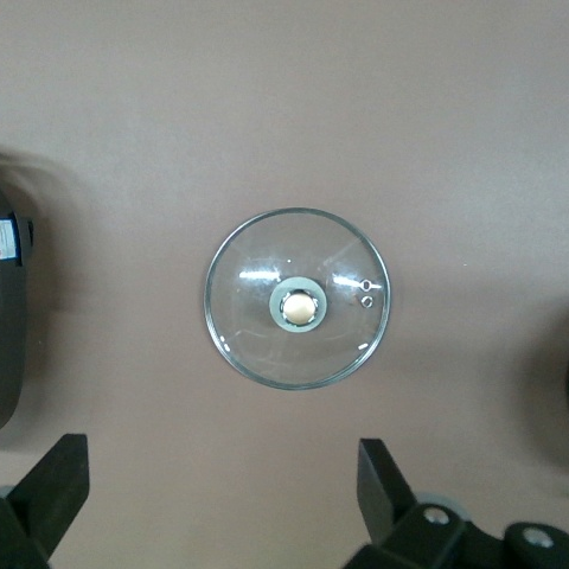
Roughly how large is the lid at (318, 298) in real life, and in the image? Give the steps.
True span ~ 24.0 cm
Edge pixels: (205, 298), (389, 298)
Apparent span = 389 - 205 = 184 px
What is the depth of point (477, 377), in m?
0.608
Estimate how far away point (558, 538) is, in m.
0.095
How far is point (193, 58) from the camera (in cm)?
56.7
